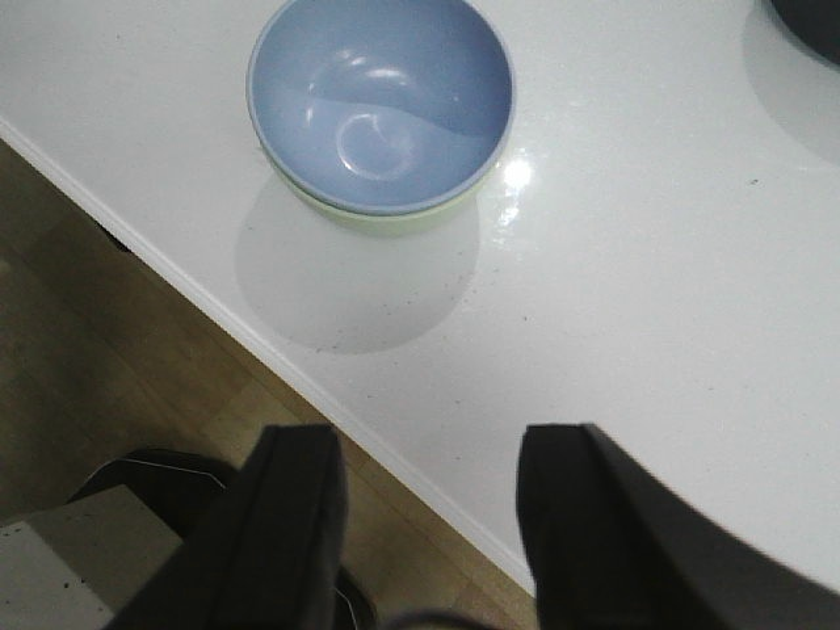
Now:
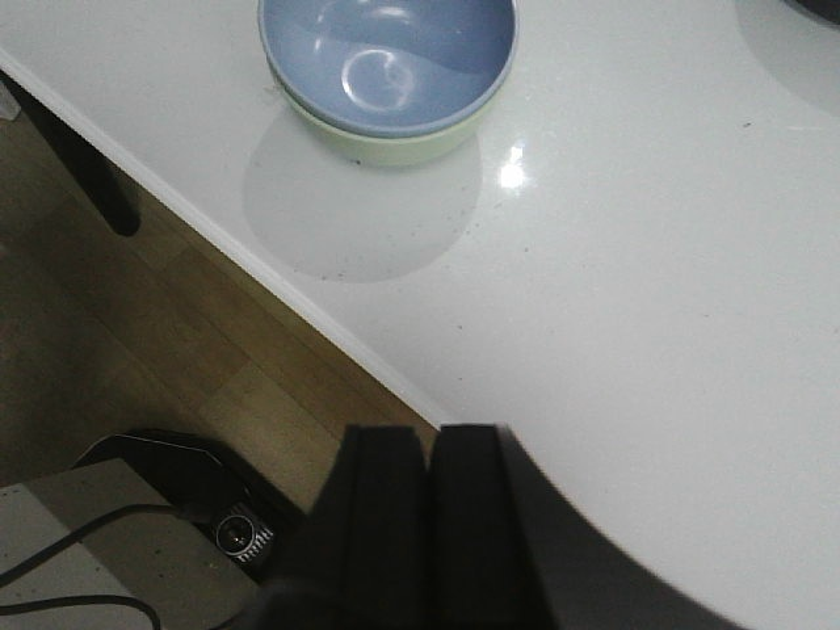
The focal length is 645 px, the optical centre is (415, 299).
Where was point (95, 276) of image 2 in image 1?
[97, 293]
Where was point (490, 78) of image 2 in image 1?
[488, 145]
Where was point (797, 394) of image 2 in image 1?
[805, 471]
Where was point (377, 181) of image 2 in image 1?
[373, 246]
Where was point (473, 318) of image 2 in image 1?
[471, 391]
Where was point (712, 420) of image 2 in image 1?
[717, 500]
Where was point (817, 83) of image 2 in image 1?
[825, 135]
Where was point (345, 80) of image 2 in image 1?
[340, 147]
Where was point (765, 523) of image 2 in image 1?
hidden
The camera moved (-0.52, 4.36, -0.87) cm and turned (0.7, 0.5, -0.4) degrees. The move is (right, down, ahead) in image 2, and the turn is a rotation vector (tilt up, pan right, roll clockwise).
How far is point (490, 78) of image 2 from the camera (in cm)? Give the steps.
In image 1: (488, 145)
Lens distortion: small
With the camera's turn undone = (488, 145) rotated by (-0.7, -0.5, 0.4) degrees = (483, 154)
Disparity in y = 154 − 78 = 76 px
Pixels from centre = 154 − 299 = -145 px
Depth = (focal length × move down − pixels from centre × move ahead) ÷ disparity = (645 × 4.36 − (-145) × (-0.87)) ÷ 76 = (2812.2 − 126.15) ÷ 76 = 2686.05 ÷ 76 = 35.3 cm
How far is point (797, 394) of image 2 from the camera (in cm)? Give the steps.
In image 1: (805, 471)
Lens distortion: small
With the camera's turn undone = (805, 471) rotated by (-0.7, -0.5, 0.4) degrees = (797, 481)
Disparity in y = 481 − 394 = 87 px
Pixels from centre = 481 − 299 = 182 px
Depth = (focal length × move down − pixels from centre × move ahead) ÷ disparity = (645 × 4.36 − 182 × (-0.87)) ÷ 87 = (2812.2 − (-158.34)) ÷ 87 = 2970.54 ÷ 87 = 34.1 cm
